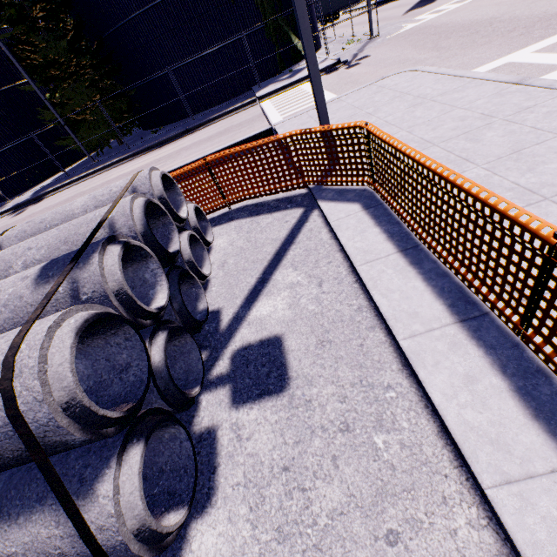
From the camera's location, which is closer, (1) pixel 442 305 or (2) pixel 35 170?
(1) pixel 442 305

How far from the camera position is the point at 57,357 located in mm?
1852

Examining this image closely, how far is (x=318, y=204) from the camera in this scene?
18.1 feet

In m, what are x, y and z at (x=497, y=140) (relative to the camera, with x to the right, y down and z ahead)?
(3.78, -2.38, 4.81)

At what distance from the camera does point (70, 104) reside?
65.1 ft

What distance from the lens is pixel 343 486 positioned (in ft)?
7.50

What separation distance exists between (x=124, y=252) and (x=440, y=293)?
3.60 metres

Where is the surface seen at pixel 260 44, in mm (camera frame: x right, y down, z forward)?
(-1230, -16113, 19203)

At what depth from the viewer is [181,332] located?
3.48 m

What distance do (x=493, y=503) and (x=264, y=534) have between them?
1.68 meters

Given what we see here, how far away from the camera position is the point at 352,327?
3318mm

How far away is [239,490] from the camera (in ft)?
8.24

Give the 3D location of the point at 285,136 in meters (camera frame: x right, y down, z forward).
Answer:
(0.13, -2.78, 5.44)

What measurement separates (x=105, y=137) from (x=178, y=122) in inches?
225

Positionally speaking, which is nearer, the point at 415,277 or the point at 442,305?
the point at 442,305

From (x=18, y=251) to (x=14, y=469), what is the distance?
265 centimetres

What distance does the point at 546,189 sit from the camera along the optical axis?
11.9 feet

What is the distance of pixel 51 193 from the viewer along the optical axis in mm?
17891

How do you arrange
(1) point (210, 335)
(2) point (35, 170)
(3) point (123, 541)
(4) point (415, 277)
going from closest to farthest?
(3) point (123, 541) < (4) point (415, 277) < (1) point (210, 335) < (2) point (35, 170)

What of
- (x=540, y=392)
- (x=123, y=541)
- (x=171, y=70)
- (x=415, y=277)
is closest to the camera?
(x=123, y=541)

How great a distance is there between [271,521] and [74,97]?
2733cm

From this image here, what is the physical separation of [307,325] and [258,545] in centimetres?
209

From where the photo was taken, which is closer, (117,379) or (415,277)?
(117,379)
